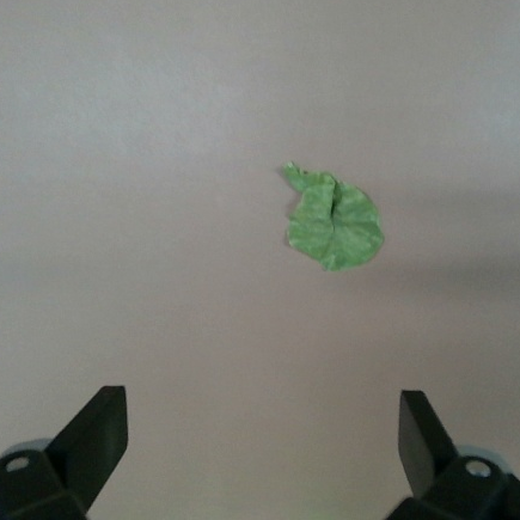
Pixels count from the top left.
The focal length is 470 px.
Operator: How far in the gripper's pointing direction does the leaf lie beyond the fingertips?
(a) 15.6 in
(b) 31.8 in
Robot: (a)
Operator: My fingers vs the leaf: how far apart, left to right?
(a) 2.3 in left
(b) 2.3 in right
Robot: (b)
